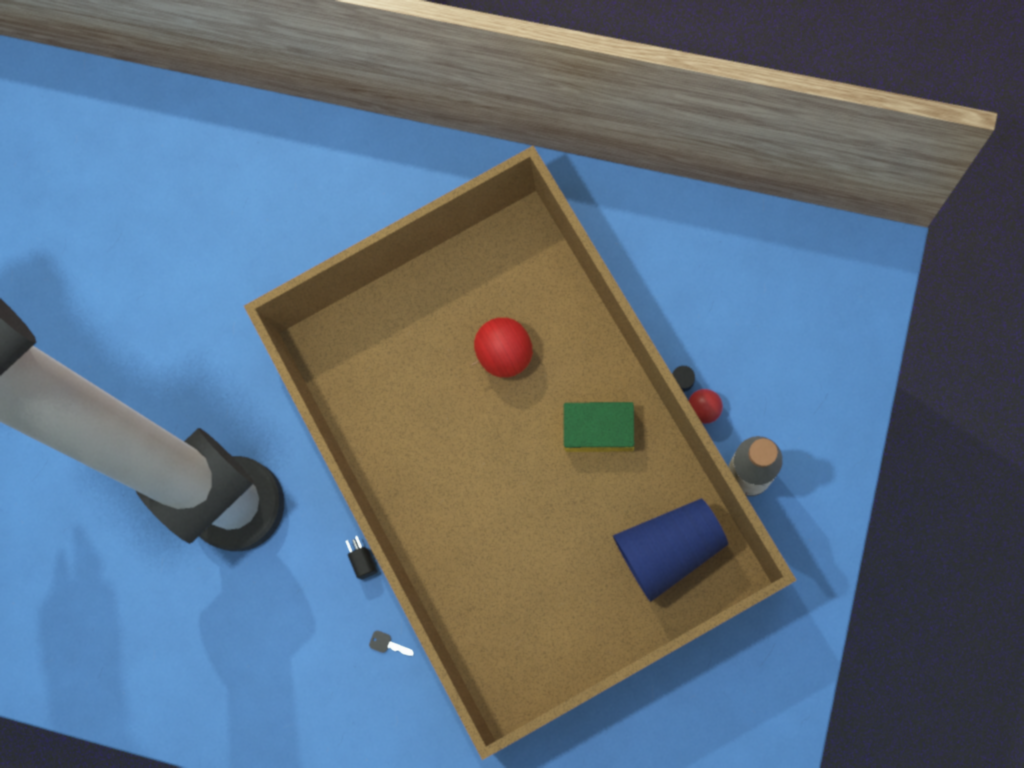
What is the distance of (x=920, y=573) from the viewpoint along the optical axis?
2.359m

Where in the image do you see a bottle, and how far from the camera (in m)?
(756,464), 1.452 m

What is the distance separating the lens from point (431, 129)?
1744 millimetres

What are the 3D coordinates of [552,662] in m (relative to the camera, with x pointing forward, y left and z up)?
(1.580, -0.049, -0.334)

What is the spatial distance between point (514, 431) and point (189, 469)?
431mm

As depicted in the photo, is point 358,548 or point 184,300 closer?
point 358,548

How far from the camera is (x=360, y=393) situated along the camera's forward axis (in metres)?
1.671

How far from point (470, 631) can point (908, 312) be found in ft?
2.195

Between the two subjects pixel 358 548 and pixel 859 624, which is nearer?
pixel 358 548

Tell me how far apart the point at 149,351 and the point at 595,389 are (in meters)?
0.579

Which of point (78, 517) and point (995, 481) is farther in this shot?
point (995, 481)

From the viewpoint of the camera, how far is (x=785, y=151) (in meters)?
1.621

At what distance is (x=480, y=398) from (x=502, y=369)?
6.9cm

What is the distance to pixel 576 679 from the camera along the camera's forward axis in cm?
157.4

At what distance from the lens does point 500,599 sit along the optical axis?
5.254 ft

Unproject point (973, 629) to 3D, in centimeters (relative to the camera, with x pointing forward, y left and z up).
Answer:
(233.1, -81.5, -43.4)

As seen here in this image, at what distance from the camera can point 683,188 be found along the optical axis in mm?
1699

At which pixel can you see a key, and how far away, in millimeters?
[385,643], 1601 millimeters

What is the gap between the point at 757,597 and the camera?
4.801 feet
